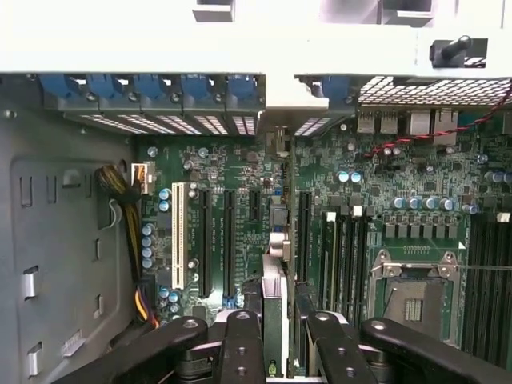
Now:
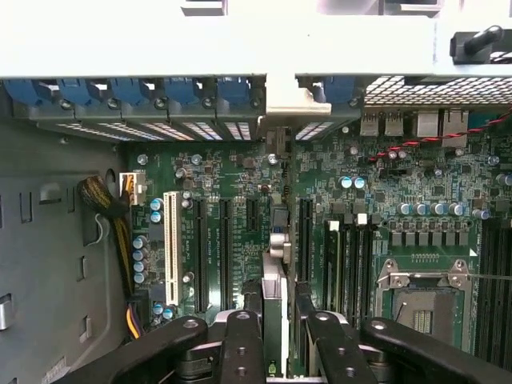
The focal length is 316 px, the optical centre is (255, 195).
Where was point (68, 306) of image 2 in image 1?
[84, 283]
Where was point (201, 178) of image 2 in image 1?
[207, 170]
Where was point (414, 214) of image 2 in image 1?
[406, 208]
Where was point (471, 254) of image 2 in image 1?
[460, 246]
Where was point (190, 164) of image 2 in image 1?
[197, 157]
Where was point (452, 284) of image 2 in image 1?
[441, 274]
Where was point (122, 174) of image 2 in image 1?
[133, 165]
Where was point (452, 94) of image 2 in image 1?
[441, 94]
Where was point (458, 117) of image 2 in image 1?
[449, 117]
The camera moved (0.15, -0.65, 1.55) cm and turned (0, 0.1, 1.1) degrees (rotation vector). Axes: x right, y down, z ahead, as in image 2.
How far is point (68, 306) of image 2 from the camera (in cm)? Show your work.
Match in image 1: (84, 283)
Lens distortion: small
Without the rotation = (84, 283) rotated by (0, -0.1, -1.1) degrees = (85, 286)
Disparity in y = 286 - 306 = -20 px
Pixels from centre = 286 - 195 = 91 px
Depth = (focal length * move down - pixels from centre * move ahead) / disparity = (316 * (-0.65) - 91 * 1.55) / (-20) = (-205.4 - 141.05) / (-20) = -346.45 / (-20) = 17.3 cm
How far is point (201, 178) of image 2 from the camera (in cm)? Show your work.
Match in image 1: (207, 170)
Lens distortion: small
Without the rotation = (207, 170) rotated by (0, -0.1, -1.1) degrees = (206, 171)
Disparity in y = 171 - 178 = -7 px, too small to triangulate
Depth ≈ 24.2 cm
